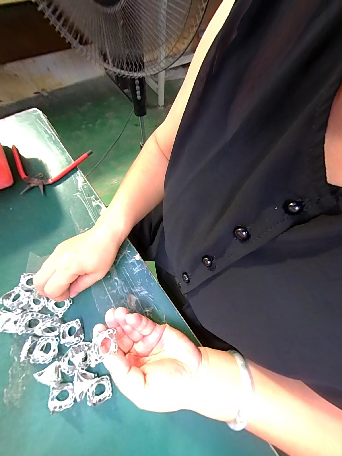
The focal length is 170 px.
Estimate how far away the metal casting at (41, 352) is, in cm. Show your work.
Edge pixels: (21, 351), (58, 351)
True size across the line of sight ≈ 5.0 cm
Apparent size = 58 − 21 = 37 px
Depth = focal length × true size ÷ apparent size = 170 × 5.0 ÷ 37 = 23.0 cm
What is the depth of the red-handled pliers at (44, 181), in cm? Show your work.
Edge pixels: (11, 148), (92, 154)
True size across the line of sight ≈ 16.3 cm
Apparent size = √((92 − 11)² + (154 − 148)²) = 81 px
Depth = focal length × true size ÷ apparent size = 170 × 16.3 ÷ 81 = 34.2 cm
